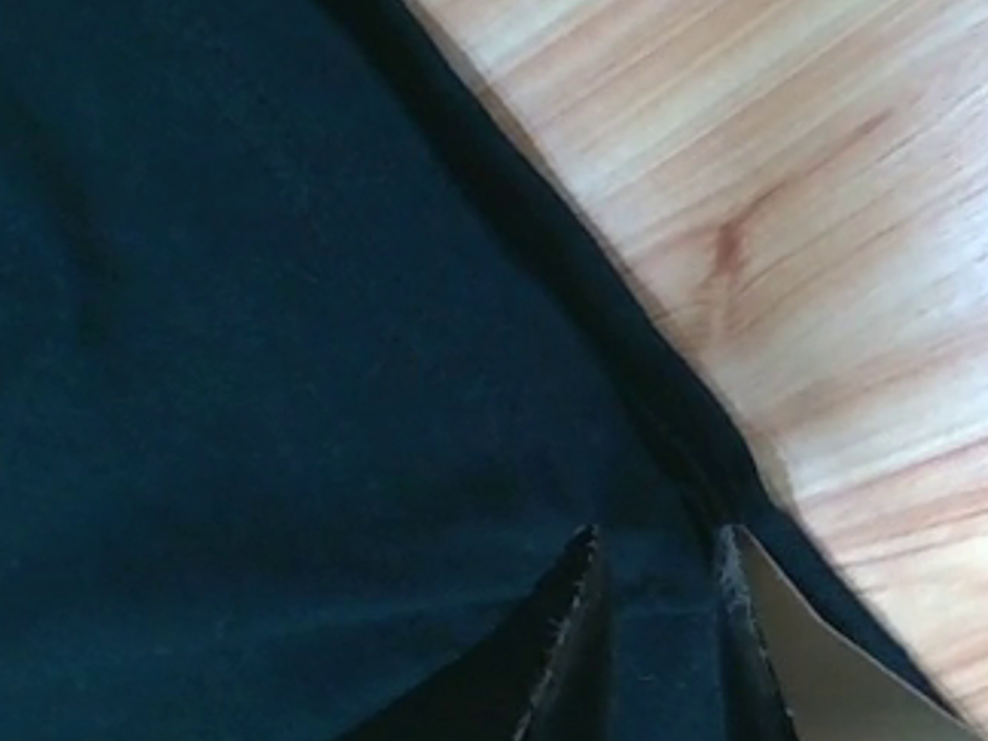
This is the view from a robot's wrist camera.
- sideways move to the hem @ (443, 129): left by 1in
- distance camera to the hem @ (443, 129): 6in
